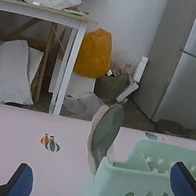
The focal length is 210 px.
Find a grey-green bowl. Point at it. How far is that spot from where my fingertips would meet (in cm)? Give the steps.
Where the fingertips would meet: at (102, 166), depth ≈ 13.1 cm
Grey-green bowl: at (106, 134), depth ≈ 19.7 cm
Forward = object depth − fingertip depth = 19.7 − 13.1 = 6.6 cm
Right of the fingertips ≈ 0.4 cm
Down from the fingertips ≈ -1.4 cm
Total distance = √(forward² + right² + down²) = √(6.6² + 0.4² + (-1.4)²) = 6.8 cm
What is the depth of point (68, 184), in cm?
31.7
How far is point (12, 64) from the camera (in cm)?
127.5
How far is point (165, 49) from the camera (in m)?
1.901
